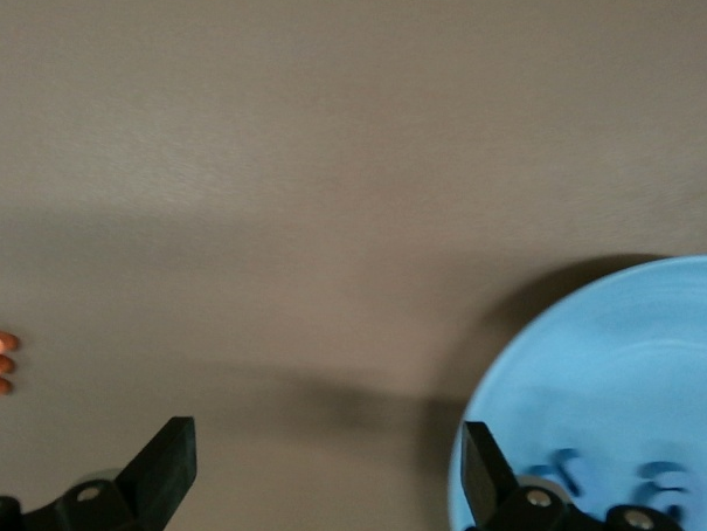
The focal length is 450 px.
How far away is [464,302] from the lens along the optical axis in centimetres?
20.6

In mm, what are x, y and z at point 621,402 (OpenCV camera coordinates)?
(120, 61, 199)

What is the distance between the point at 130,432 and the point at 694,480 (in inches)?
10.40

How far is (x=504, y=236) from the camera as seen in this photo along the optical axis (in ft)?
0.662

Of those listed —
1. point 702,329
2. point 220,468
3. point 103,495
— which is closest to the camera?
point 103,495

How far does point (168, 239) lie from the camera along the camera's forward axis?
212mm

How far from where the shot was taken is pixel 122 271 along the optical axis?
0.216 metres

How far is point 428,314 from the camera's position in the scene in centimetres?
20.7

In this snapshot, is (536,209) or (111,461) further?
(111,461)

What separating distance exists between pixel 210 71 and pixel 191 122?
0.024 meters

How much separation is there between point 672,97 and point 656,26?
0.030 meters

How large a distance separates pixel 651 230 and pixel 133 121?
23.8 centimetres

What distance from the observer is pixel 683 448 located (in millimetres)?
199

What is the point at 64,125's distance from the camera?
8.30 inches

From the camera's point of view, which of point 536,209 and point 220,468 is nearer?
point 536,209

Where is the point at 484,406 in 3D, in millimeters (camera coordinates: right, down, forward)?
(55, 59, 189)

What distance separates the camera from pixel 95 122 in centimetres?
21.0

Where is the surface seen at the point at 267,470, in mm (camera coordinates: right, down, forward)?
(-42, 101, 220)

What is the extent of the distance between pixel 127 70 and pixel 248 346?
0.138 meters

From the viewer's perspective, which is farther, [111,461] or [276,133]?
[111,461]

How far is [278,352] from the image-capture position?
0.214 m

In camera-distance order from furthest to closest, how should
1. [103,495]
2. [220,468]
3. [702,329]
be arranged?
1. [220,468]
2. [702,329]
3. [103,495]

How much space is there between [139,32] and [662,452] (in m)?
0.302
